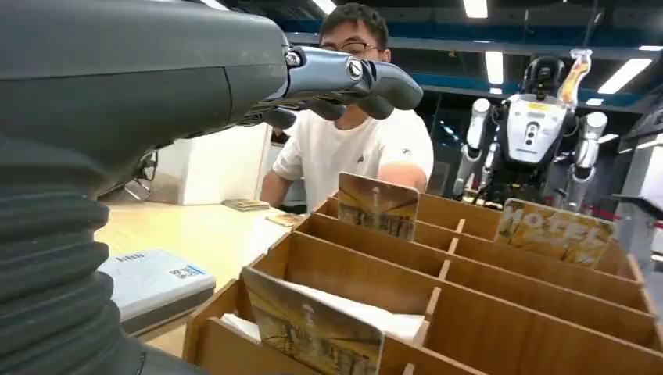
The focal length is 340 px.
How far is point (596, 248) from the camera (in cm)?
18.9
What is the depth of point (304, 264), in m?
0.219
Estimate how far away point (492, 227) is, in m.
0.243
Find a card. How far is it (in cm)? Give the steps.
Position in the image: (378, 205)
Opposite edges: (339, 197), (416, 215)
Apparent size = √((416 − 339)² + (215 − 197)²) = 79 px
Real size ≈ 5.1 cm
Depth = focal length × real size / apparent size = 340 × 5.1 / 79 = 21.9 cm
